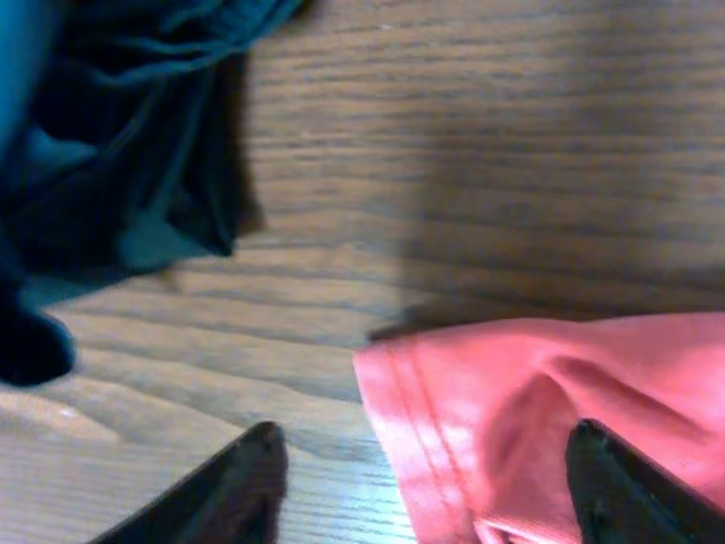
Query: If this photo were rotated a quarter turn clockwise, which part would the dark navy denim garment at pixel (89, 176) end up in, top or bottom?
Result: Top.
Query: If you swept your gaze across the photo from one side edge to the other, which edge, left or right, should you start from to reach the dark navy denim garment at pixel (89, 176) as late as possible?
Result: Right.
